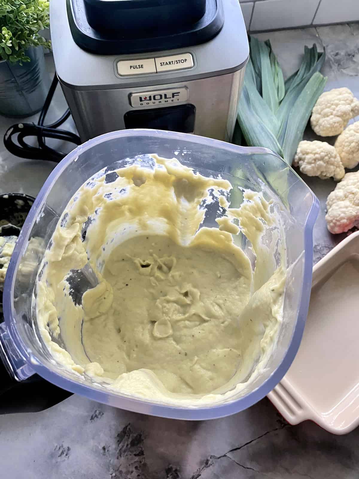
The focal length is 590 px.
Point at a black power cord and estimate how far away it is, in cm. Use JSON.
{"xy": [40, 134], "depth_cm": 71.3}
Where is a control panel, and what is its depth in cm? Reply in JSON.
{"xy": [155, 64], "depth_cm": 58.5}
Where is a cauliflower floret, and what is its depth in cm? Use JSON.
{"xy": [319, 160], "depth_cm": 72.8}
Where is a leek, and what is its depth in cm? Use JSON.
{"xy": [278, 99], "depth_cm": 78.1}
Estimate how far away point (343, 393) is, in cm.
63.8
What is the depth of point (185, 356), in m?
0.60
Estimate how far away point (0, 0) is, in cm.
62.2
